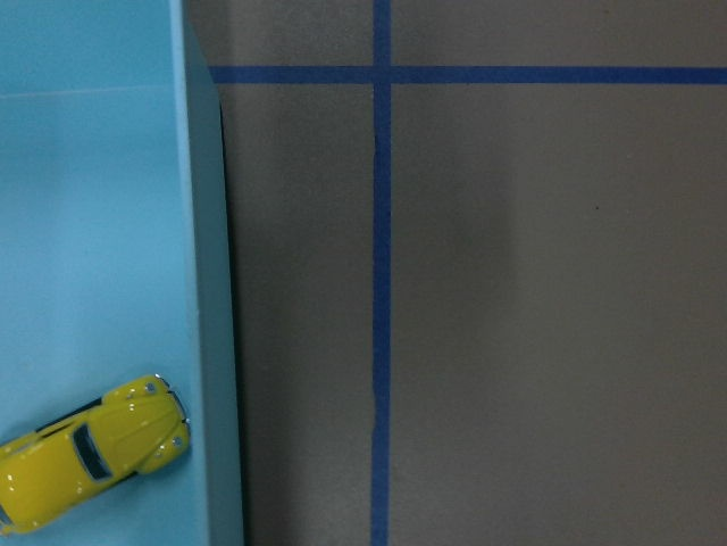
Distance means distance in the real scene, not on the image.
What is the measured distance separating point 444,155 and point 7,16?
221mm

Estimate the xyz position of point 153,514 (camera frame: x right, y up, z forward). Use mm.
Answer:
(-115, -133, 286)

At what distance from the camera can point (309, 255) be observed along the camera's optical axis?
0.963 ft

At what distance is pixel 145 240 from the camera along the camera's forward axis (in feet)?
0.941

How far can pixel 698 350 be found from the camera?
0.306 m

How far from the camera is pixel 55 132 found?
0.284 metres

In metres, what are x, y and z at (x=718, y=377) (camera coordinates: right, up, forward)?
(0.209, -0.062, 0.307)

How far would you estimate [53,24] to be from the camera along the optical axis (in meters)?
0.241

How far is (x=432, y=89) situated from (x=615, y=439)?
228mm

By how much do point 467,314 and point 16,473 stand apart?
23.9 centimetres

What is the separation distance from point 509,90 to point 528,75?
0.014 m

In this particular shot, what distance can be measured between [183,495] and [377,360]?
12.9 cm

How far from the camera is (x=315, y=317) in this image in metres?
0.294

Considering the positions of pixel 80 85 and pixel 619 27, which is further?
pixel 619 27

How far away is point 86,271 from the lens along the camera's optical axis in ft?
0.934

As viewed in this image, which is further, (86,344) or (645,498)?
(645,498)

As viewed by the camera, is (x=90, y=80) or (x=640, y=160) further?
(x=640, y=160)

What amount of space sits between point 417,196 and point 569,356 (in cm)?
12.7

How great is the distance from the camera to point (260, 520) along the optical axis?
0.960ft

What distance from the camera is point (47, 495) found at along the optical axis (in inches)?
9.68

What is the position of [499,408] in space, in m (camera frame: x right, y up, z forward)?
(0.078, -0.079, 0.300)
